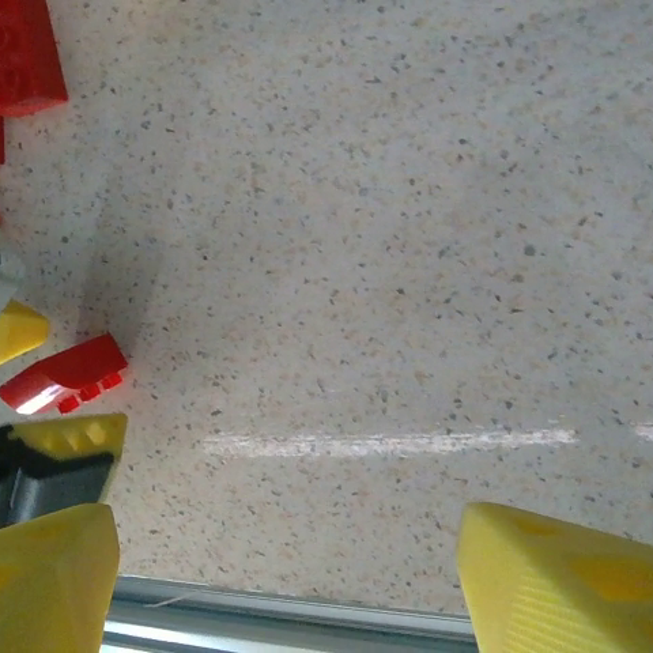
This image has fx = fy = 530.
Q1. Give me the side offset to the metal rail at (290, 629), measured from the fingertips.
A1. 0.4 centimeters to the right, approximately.

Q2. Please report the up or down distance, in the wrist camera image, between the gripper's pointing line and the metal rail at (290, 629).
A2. 18.5 centimeters down in the tool frame.

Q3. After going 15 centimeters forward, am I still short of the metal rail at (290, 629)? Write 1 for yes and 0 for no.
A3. 0

